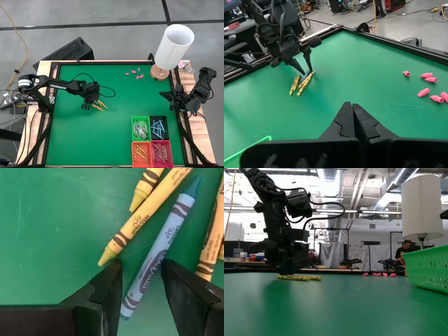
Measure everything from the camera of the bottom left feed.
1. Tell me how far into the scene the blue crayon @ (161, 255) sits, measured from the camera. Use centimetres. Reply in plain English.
The blue crayon @ (161, 255) lies at roughly 10.0 cm from the camera.
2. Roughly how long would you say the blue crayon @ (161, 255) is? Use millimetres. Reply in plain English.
The span of the blue crayon @ (161, 255) along its longest direction is 92 mm.
